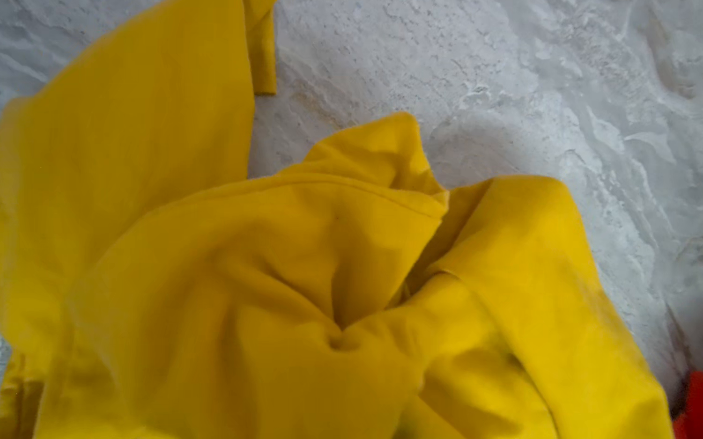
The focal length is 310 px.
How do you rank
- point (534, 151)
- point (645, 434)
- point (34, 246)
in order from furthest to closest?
point (534, 151)
point (645, 434)
point (34, 246)

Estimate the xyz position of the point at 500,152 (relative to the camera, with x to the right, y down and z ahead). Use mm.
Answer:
(79, -34, 172)

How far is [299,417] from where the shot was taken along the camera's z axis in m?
0.071

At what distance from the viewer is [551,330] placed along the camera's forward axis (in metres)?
0.118

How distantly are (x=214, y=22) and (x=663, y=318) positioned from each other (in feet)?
0.915

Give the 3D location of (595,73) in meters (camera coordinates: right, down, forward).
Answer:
(0.137, -0.077, 0.183)

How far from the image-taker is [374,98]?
6.25 inches

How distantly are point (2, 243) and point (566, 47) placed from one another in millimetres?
274

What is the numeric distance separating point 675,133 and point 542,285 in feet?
0.518

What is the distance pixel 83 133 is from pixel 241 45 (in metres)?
0.064

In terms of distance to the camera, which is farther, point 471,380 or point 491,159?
point 491,159

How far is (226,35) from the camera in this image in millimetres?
123

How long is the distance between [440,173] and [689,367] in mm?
192

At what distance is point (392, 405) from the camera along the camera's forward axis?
0.074m

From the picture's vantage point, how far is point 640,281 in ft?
0.621

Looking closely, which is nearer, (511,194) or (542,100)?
(511,194)

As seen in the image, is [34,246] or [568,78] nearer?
[34,246]

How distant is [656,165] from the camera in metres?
0.191

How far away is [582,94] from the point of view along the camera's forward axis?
0.595ft

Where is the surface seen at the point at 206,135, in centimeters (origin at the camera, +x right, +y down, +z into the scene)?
(-5.5, -3.0, 11.7)

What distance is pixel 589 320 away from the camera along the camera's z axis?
0.402 feet

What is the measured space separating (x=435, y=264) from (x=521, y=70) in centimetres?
12.5

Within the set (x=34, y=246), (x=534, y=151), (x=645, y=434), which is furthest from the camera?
(x=534, y=151)
